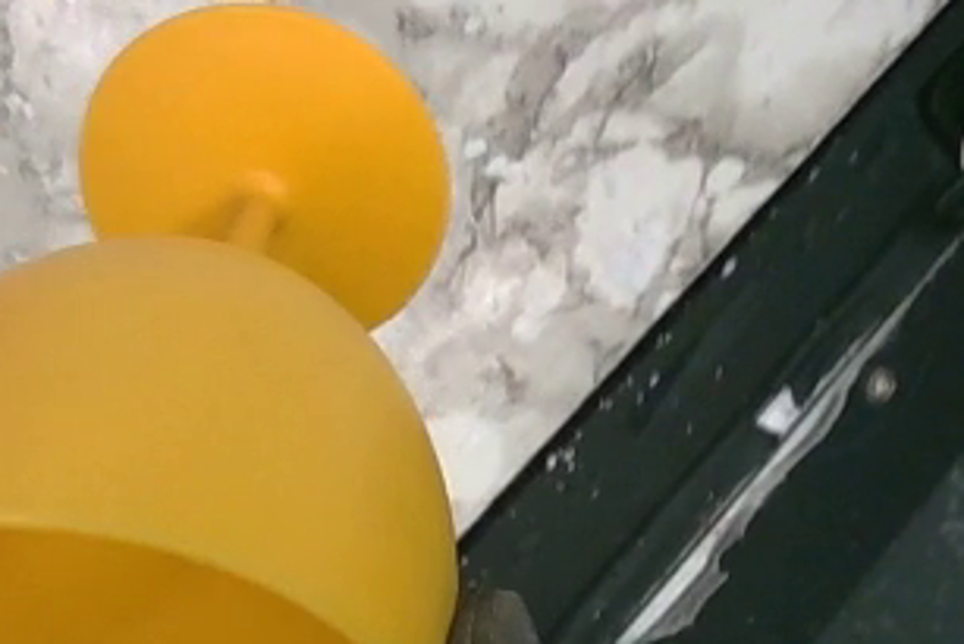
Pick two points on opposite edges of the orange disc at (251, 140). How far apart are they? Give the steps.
Physical span: about 7.0 cm
Edge pixels: (98, 88), (446, 206)
Span in the image = sqrt((446 - 98)^2 + (206 - 88)^2) = 367 px
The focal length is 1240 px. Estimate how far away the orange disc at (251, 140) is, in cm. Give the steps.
Depth = focal length * physical span / span in the image = 1240 * 7.0 / 367 = 23.7 cm
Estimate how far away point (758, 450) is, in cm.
43.3
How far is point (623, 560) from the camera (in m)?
0.416
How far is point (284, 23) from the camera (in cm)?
22.8
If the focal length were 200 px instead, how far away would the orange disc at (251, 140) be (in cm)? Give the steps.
Depth = focal length * physical span / span in the image = 200 * 7.0 / 367 = 3.8 cm
